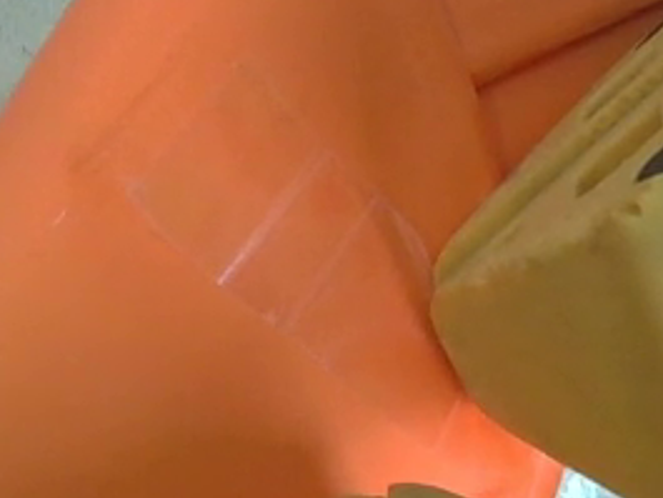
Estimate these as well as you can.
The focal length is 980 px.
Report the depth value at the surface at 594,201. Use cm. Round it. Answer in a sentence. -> Relative to the camera, the surface at 594,201 sits at a depth of 7 cm.
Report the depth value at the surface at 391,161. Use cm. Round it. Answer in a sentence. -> Relative to the camera, the surface at 391,161 sits at a depth of 10 cm.
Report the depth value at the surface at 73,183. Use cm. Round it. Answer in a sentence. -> Relative to the camera, the surface at 73,183 sits at a depth of 9 cm.
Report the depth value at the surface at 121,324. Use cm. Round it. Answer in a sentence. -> Relative to the camera, the surface at 121,324 sits at a depth of 9 cm.
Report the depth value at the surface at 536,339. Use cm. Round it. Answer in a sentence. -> Relative to the camera, the surface at 536,339 sits at a depth of 9 cm.
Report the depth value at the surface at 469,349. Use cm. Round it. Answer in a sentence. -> Relative to the camera, the surface at 469,349 sits at a depth of 10 cm.
